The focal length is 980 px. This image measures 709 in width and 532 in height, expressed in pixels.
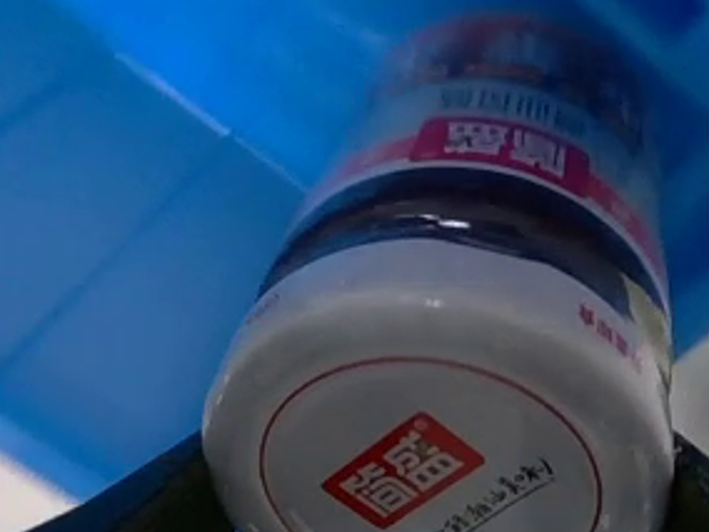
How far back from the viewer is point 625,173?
14.2cm

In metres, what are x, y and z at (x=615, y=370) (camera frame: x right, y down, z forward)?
(0.030, 0.012, 0.109)

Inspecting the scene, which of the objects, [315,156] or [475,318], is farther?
[315,156]

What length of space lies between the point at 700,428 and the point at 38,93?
19.5 cm

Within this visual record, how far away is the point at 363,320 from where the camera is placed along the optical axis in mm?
112

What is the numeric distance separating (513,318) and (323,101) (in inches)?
6.15

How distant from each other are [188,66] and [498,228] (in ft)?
0.537

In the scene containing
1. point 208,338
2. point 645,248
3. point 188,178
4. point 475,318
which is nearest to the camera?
point 475,318

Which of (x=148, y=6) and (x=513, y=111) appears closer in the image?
(x=513, y=111)

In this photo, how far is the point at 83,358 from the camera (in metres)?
0.206

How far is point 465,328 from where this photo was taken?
0.356ft

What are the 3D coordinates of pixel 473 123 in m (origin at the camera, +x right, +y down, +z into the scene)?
(0.017, -0.020, 0.137)

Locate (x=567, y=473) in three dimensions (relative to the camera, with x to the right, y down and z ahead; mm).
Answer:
(26, 25, 115)

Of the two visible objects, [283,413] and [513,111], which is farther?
[513,111]

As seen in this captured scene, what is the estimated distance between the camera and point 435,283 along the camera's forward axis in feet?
0.362

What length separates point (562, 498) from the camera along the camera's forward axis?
11.8 cm

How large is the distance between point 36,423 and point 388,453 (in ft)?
0.318

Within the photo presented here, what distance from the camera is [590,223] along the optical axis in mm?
125

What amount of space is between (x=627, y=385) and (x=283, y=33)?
0.162 meters

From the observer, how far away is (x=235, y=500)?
132mm

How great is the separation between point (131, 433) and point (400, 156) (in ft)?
0.317

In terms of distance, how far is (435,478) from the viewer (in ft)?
0.396

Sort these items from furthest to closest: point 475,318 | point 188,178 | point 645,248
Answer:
point 188,178, point 645,248, point 475,318
